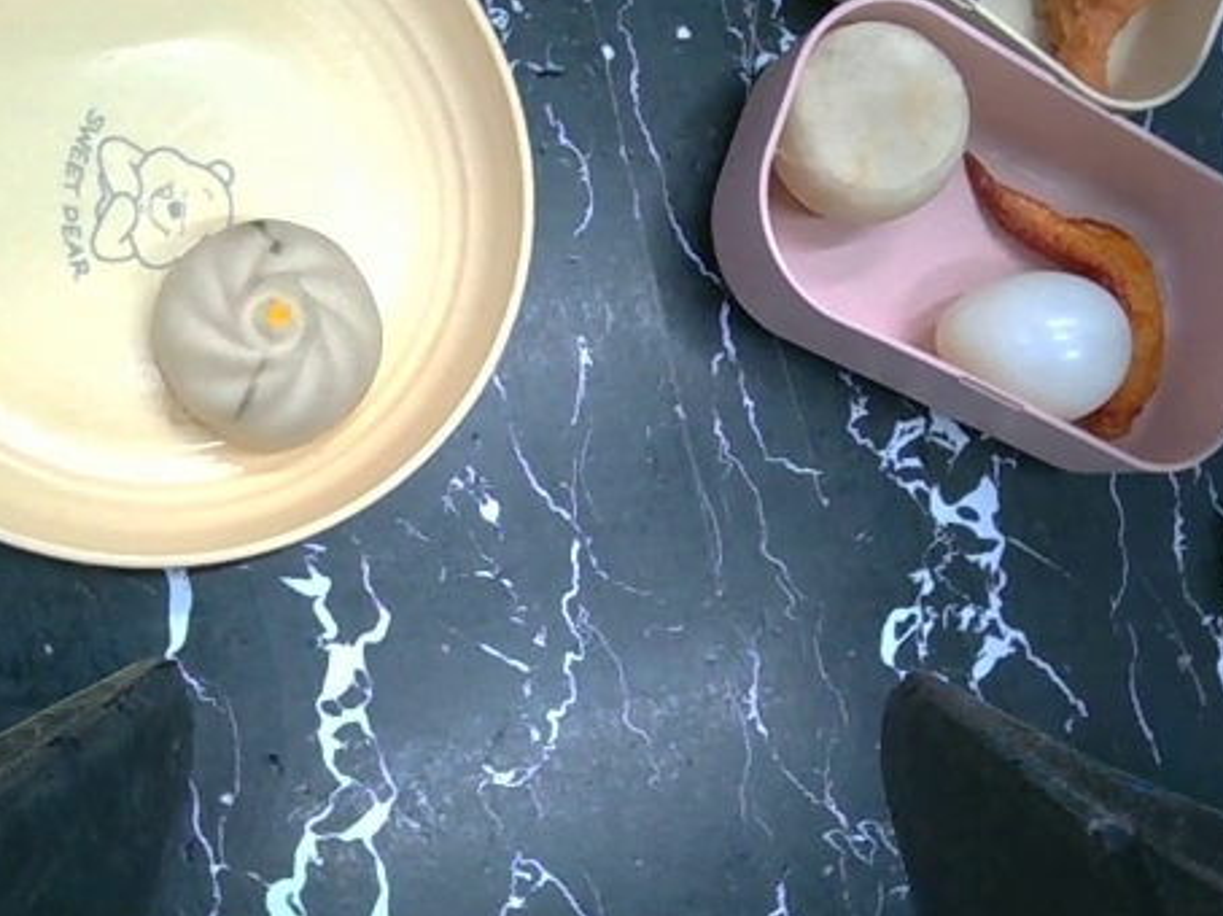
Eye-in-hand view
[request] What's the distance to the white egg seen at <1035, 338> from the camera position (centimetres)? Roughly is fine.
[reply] 35 cm
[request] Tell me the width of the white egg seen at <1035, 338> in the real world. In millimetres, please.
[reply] 56 mm
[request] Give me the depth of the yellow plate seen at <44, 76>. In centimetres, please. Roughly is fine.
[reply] 30 cm
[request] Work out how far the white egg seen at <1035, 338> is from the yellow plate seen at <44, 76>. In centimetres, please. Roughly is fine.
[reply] 29 cm
